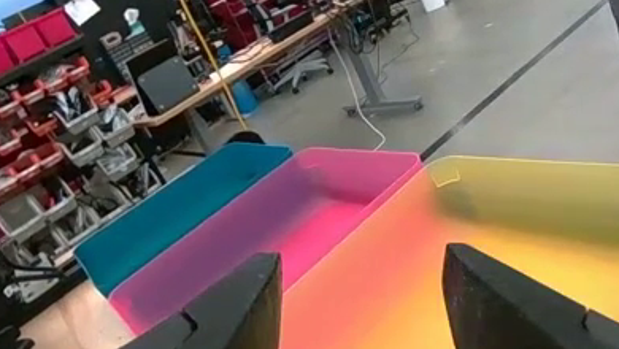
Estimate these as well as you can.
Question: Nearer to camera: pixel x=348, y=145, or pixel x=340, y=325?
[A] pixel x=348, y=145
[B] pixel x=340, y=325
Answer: B

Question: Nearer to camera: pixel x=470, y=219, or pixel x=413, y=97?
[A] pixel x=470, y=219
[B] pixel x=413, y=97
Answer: A

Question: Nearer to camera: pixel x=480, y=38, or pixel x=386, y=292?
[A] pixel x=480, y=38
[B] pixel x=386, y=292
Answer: B

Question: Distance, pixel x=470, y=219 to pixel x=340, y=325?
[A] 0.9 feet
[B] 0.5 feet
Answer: B

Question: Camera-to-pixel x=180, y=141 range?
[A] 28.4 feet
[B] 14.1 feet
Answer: B

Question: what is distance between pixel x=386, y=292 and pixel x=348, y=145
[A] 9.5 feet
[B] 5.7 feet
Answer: A

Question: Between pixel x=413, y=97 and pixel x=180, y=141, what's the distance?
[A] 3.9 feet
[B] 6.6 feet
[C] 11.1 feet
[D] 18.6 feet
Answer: B

